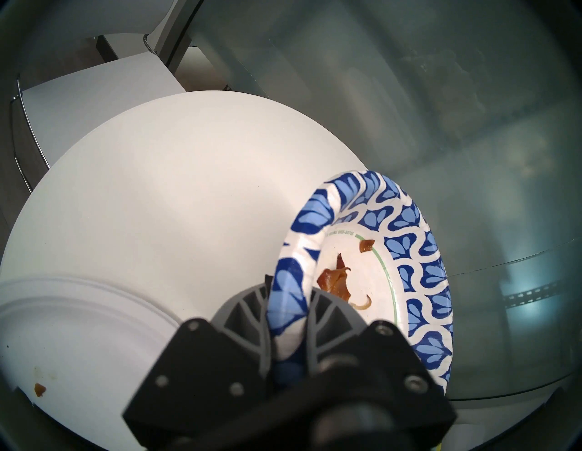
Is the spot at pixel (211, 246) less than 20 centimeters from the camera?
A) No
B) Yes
A) No
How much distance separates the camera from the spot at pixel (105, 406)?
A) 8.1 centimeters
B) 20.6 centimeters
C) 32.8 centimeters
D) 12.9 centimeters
D) 12.9 centimeters
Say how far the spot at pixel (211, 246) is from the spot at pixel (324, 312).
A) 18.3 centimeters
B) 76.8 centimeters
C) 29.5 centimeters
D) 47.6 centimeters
A) 18.3 centimeters
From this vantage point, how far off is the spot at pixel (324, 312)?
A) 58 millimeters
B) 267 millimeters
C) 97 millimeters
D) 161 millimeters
C) 97 millimeters
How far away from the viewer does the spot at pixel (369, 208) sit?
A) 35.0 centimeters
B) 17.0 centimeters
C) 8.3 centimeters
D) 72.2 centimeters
B) 17.0 centimeters
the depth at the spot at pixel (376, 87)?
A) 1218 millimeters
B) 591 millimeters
B) 591 millimeters
